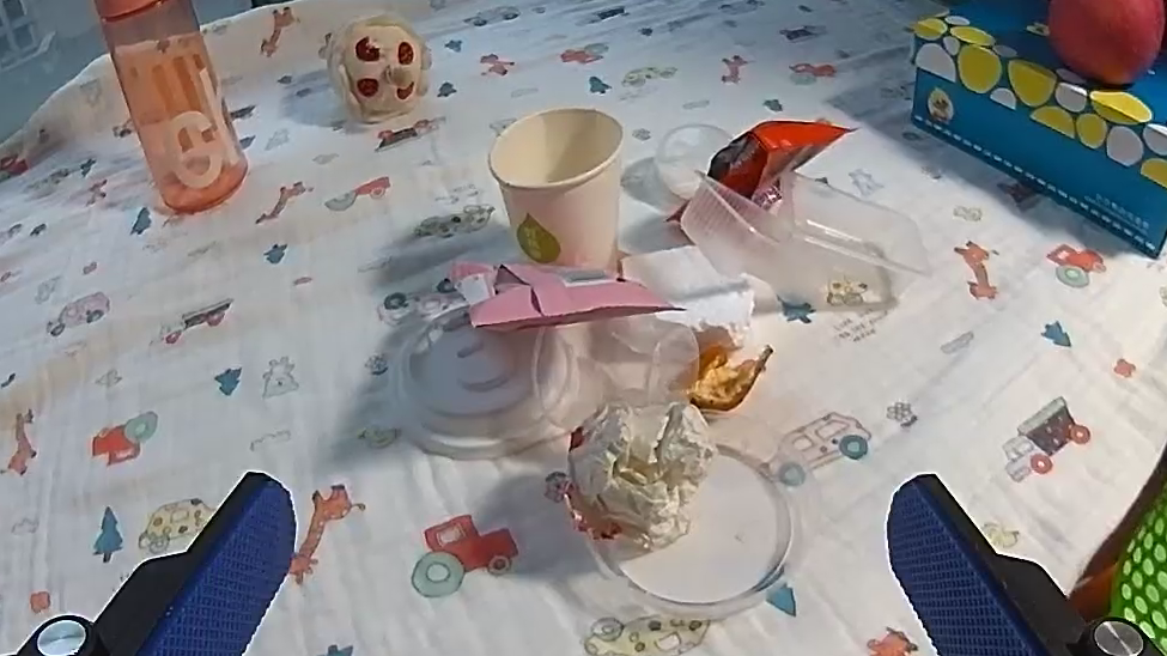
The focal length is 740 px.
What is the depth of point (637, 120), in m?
0.543
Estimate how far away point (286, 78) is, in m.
0.653
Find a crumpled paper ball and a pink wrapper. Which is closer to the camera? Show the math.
Crumpled paper ball: at (644, 473), depth ≈ 24.7 cm
Pink wrapper: at (564, 299), depth ≈ 27.6 cm
Compare the depths: 24.7 < 27.6
Closer: crumpled paper ball
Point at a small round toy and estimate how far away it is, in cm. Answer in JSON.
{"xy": [381, 66], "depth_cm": 53.0}
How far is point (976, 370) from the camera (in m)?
0.331
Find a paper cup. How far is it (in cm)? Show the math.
Pixel: (560, 186)
Edge pixels: (498, 185), (620, 189)
Size in pixels = √((620 − 498)² + (189 − 185)²) = 122 px
Actual size ≈ 6.1 cm
Depth = focal length × actual size / size in pixels = 740 × 6.1 / 122 = 37.0 cm
